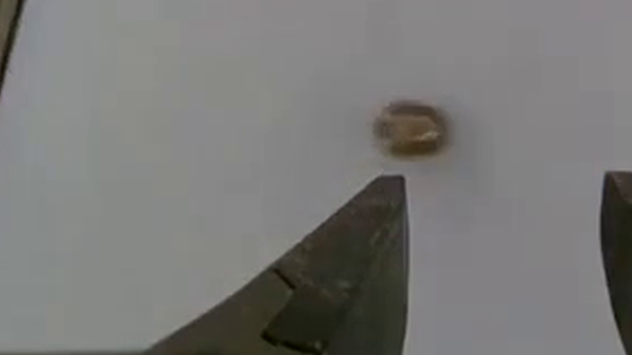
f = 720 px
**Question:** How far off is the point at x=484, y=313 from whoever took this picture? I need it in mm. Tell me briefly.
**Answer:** 225 mm or so.

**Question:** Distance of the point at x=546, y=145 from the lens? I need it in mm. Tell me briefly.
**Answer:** Around 215 mm.

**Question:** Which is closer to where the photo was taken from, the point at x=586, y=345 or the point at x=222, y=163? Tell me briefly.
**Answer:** the point at x=586, y=345

